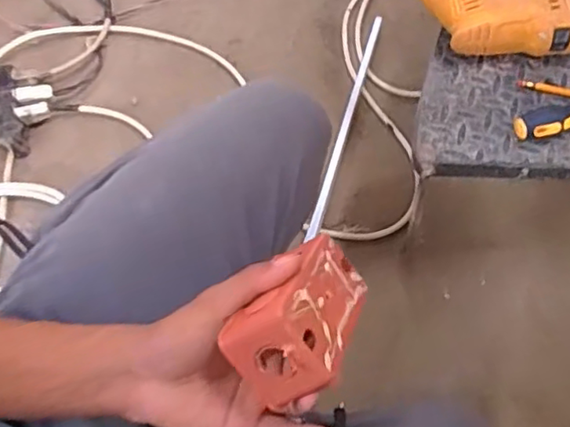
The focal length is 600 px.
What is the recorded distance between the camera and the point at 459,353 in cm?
75.6

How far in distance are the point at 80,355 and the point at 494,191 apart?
576mm

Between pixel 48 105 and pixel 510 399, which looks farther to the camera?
pixel 48 105

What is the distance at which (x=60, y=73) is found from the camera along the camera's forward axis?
3.072ft

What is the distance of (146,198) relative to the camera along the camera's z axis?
537mm

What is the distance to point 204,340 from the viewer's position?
1.274 feet

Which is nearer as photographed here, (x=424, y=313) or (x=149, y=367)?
(x=149, y=367)

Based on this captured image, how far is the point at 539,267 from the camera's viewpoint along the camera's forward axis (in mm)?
769

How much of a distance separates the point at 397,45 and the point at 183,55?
1.093ft

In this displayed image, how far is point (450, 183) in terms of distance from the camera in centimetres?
80.5

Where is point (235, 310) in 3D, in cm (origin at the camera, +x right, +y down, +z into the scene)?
(-2.6, 5.7, 38.1)

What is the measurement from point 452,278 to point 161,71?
0.54 m

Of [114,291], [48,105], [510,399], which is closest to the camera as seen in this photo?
[114,291]

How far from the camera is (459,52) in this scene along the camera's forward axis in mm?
613

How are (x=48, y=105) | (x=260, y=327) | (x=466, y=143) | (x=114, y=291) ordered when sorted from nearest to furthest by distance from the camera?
(x=260, y=327), (x=114, y=291), (x=466, y=143), (x=48, y=105)

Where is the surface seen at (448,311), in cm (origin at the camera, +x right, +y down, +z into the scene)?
(21.5, 12.9, 77.3)

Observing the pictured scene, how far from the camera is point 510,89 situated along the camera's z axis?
1.981 feet

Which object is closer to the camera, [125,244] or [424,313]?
[125,244]

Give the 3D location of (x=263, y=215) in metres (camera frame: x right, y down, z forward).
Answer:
(-0.015, 0.001, 0.542)

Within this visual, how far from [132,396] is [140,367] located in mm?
19

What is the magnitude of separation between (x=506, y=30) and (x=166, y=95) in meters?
0.55

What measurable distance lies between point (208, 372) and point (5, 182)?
589mm

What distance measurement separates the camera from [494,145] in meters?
0.58
